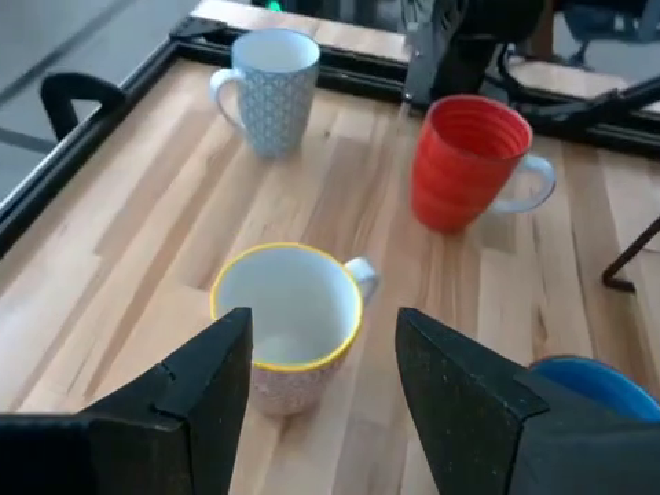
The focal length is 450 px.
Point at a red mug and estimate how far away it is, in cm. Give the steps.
Pixel: (475, 138)
Endpoints: (458, 95), (488, 209)
Size in pixels = sqrt((488 - 458)**2 + (209 - 95)**2) = 118 px
Real size ~ 10.3 cm
Distance from the camera = focal length * real size / size in pixels = 450 * 10.3 / 118 = 39.3 cm
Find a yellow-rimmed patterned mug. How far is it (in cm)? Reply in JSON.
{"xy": [304, 293], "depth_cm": 28.1}
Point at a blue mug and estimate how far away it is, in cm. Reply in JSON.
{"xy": [587, 377], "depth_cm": 24.3}
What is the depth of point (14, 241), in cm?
39.5
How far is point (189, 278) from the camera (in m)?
0.383
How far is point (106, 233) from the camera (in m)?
0.409
